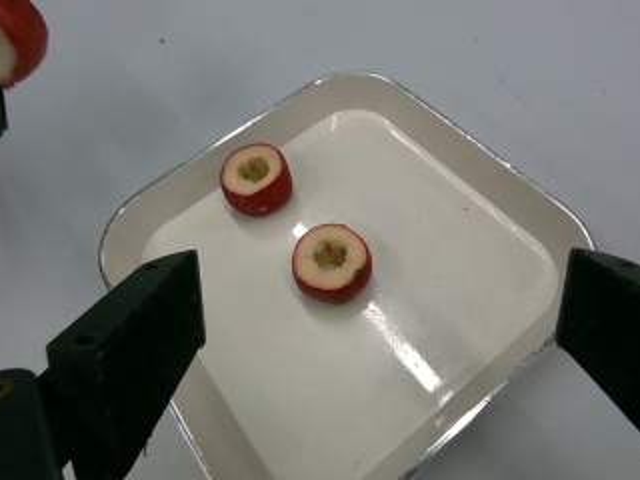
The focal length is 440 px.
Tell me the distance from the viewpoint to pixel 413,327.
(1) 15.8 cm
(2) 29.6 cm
1
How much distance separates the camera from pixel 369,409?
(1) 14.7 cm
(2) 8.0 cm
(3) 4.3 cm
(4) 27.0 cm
1
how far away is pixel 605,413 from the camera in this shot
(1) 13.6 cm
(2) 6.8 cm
1
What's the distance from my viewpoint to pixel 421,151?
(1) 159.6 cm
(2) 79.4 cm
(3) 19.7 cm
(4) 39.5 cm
3
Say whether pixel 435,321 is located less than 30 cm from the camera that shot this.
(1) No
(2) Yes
2
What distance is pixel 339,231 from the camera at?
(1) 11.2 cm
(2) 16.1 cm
2
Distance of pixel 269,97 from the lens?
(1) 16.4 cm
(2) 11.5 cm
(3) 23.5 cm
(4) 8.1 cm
3
